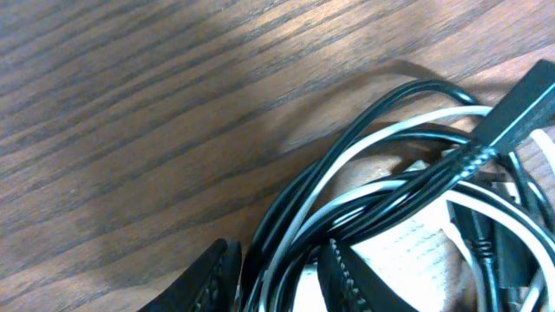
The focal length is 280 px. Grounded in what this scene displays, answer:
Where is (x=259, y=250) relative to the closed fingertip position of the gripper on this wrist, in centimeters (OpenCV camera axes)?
(-0.6, -0.2, 0.0)

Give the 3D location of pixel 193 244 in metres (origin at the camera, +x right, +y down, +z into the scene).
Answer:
(-0.032, 0.033, 0.104)

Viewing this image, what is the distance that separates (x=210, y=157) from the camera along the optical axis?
0.335ft

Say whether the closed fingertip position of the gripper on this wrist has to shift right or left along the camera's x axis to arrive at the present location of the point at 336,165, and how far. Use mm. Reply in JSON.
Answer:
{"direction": "right", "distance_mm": 20}

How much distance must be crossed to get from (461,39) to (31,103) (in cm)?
15.7

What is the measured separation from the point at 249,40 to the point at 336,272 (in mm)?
82

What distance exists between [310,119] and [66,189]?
0.090m

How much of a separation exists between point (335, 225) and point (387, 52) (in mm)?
67

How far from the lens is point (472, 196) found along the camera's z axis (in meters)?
0.087

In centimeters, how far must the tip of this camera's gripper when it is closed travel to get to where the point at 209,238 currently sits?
2.7

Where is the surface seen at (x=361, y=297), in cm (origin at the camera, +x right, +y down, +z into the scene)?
(1.8, 3.2, 6.2)

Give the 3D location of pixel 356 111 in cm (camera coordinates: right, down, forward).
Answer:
(2.9, -1.7, 10.6)

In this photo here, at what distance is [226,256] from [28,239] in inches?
2.88

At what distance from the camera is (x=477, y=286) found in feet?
0.353

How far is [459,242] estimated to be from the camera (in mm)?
105

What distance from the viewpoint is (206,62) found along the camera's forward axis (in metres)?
0.099

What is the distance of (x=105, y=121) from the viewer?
9.8cm

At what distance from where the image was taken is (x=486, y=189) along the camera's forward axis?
0.289 ft

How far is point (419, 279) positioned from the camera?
0.372 ft

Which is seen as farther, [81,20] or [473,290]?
[473,290]

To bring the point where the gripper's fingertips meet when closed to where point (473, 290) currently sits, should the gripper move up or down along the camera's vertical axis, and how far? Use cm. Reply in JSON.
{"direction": "down", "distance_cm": 2.2}

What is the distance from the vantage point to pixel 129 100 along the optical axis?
0.098 metres

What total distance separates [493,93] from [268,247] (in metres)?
0.105
